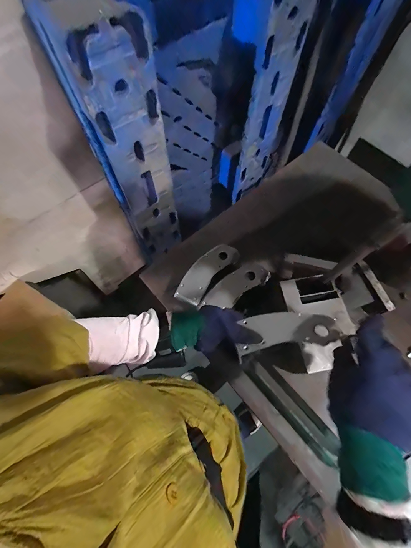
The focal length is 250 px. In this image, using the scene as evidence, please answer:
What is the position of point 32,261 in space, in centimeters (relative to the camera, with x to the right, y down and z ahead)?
(-57.5, -4.0, 82.2)

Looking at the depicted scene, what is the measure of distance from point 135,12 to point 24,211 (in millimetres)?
549

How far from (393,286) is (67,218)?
3.058 ft

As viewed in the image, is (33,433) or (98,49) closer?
(33,433)

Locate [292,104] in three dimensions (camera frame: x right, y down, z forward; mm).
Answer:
(277, -539, 788)

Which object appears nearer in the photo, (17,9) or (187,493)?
(187,493)

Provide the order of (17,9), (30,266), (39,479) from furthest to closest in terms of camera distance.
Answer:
(30,266), (17,9), (39,479)

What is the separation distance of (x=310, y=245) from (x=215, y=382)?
2.901 ft

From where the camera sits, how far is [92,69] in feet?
1.30

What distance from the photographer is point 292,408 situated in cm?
52.9

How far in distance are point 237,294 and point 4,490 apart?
479 millimetres

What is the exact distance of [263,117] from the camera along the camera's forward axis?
0.75 m

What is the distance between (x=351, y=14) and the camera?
722 millimetres

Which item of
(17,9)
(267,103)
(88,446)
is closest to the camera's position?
(88,446)

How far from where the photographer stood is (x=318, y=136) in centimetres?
105.7

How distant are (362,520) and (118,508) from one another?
0.24m

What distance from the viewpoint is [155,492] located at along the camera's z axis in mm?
193

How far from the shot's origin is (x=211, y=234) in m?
0.75

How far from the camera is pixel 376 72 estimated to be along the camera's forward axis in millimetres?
974

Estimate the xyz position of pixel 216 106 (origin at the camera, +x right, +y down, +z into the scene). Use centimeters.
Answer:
(3.2, -51.6, 76.3)

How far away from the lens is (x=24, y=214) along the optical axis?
0.69 m

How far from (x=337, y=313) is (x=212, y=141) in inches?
27.86
